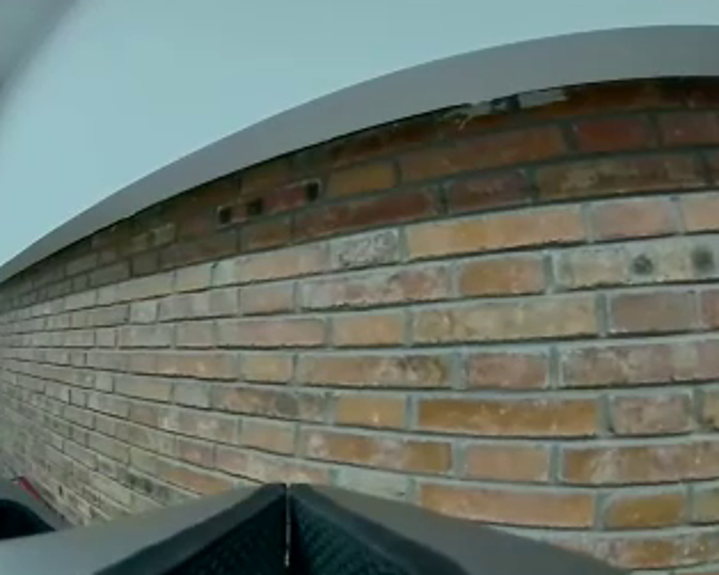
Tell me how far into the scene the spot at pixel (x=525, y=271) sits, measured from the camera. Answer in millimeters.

About 420 millimeters from the camera.

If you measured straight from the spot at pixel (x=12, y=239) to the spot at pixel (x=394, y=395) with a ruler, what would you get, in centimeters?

130.1 centimeters or so.

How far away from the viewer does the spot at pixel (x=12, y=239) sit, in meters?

The spot at pixel (x=12, y=239) sits about 0.817 meters away.

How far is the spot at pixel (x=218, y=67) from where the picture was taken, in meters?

Approximately 0.476 meters.

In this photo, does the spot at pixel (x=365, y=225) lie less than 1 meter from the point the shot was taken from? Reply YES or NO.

YES

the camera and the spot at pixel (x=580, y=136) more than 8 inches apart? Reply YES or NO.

YES

